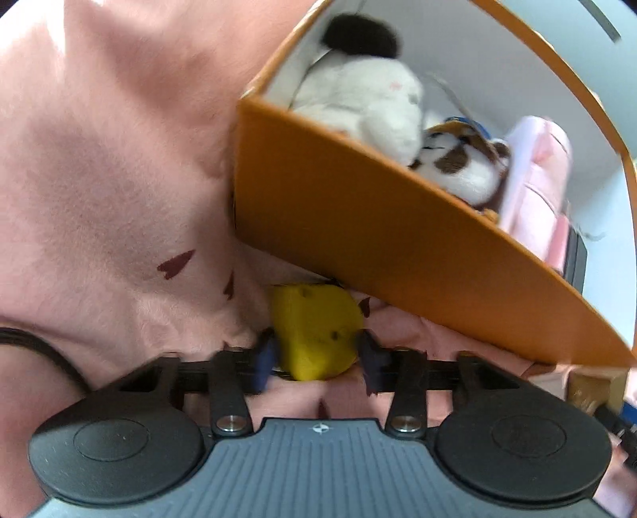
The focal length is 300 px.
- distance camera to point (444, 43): 8.2 inches
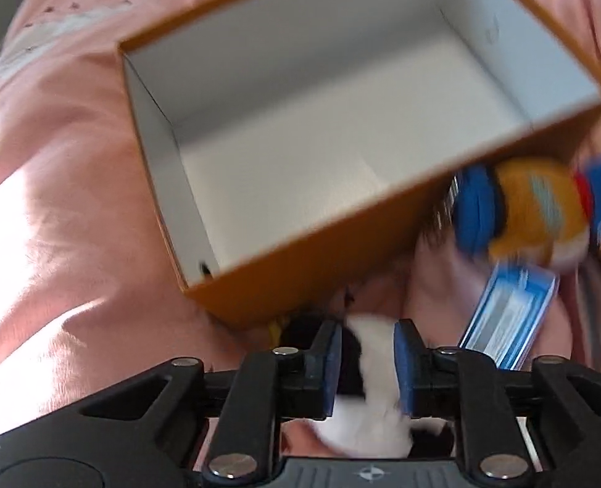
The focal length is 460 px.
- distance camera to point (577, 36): 13.5 inches
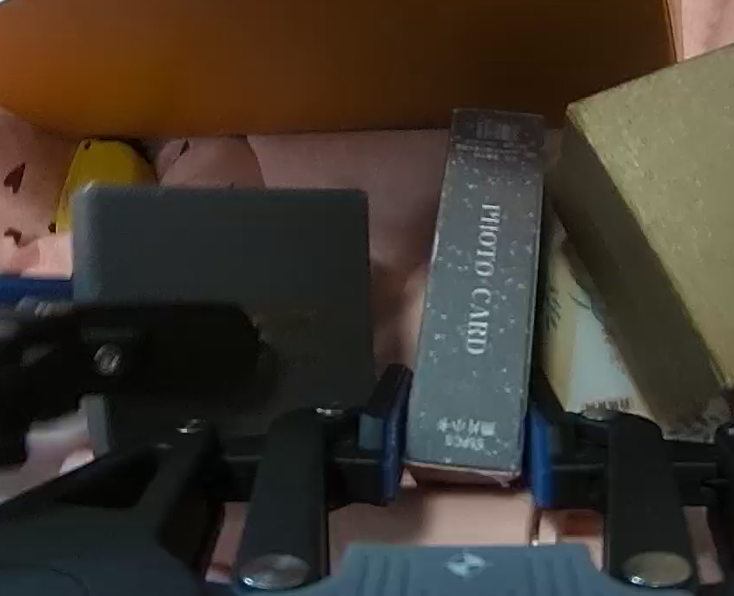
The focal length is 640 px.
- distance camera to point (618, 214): 4.3 inches
